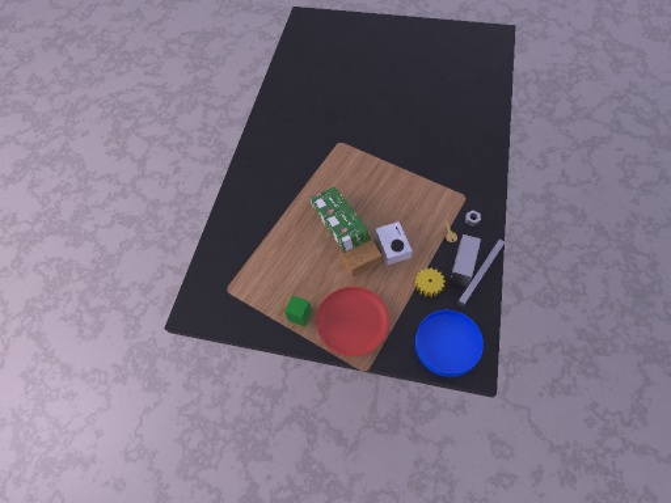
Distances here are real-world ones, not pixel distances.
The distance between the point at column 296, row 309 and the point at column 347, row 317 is 10 centimetres.
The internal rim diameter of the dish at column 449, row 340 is 11 centimetres.
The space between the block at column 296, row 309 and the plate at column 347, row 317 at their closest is 1 centimetre.
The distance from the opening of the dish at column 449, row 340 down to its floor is 2 centimetres.
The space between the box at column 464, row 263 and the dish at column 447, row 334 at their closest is 6 centimetres.
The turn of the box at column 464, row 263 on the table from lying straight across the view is 71 deg.
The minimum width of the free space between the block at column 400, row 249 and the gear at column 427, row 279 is 4 centimetres.
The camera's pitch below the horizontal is 62 deg.
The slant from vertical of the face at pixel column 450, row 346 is 90 deg.
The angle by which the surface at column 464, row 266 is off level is 1 deg.
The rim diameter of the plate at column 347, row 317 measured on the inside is 12 centimetres.
